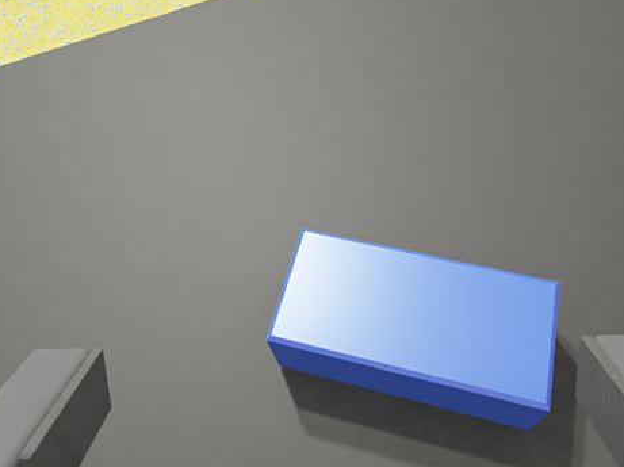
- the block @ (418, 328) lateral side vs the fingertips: right
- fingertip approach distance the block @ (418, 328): 4.5cm
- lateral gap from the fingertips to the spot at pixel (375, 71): 1.7cm to the right
